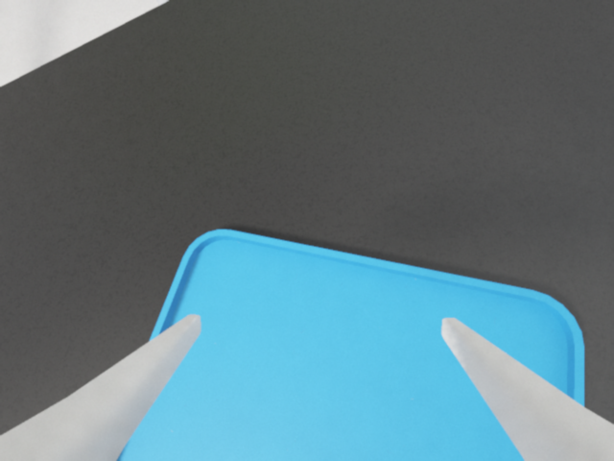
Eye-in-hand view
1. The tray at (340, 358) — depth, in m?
0.251 m.
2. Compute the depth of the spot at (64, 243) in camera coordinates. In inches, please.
Its depth is about 12.8 in.
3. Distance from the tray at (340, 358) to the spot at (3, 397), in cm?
It comes to 25.5 cm.
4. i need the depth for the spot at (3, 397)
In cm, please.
27.9 cm or so.
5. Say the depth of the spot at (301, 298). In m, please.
The camera is 0.271 m from the spot at (301, 298).
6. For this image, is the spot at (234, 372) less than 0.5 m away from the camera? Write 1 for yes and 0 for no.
1
